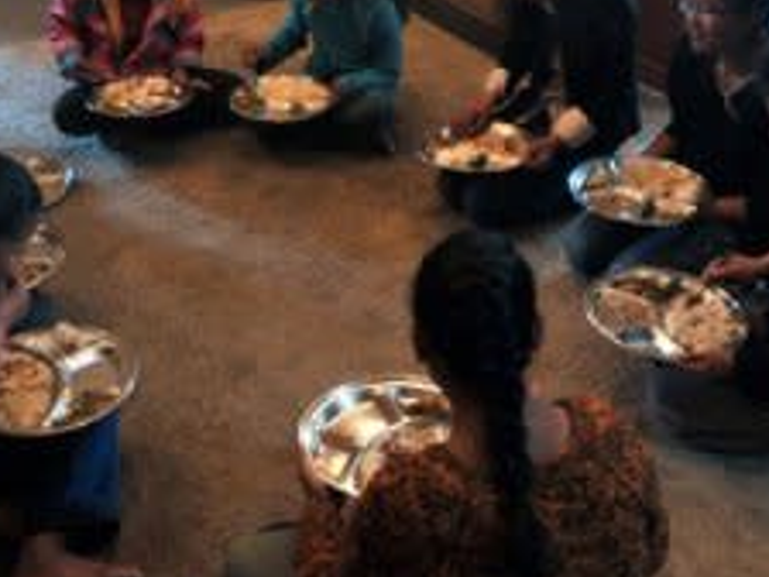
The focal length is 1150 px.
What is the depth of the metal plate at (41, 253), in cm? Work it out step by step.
Opposite edges: (56, 231), (20, 283)
Real size ≈ 14.3 cm
Apparent size = sqrt((56 - 20)^2 + (283 - 231)^2) = 63 px
Distance from the camera = focal length * real size / apparent size = 1150 * 14.3 / 63 = 261.0 cm
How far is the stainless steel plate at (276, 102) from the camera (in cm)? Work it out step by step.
Opposite edges: (230, 98), (334, 98)
Real size ≈ 32.3 cm
Apparent size = 334 - 230 = 104 px
Distance from the camera = focal length * real size / apparent size = 1150 * 32.3 / 104 = 357.2 cm
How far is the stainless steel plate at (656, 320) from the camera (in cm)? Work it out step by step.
Opposite edges: (587, 291), (743, 340)
Real size ≈ 34.7 cm
Apparent size = sqrt((743 - 587)^2 + (340 - 291)^2) = 164 px
Distance from the camera = focal length * real size / apparent size = 1150 * 34.7 / 164 = 243.3 cm
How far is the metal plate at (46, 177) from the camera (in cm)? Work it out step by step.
Opposite edges: (15, 149), (54, 206)
Real size ≈ 18.1 cm
Apparent size = sqrt((54 - 15)^2 + (206 - 149)^2) = 69 px
Distance from the camera = focal length * real size / apparent size = 1150 * 18.1 / 69 = 301.7 cm
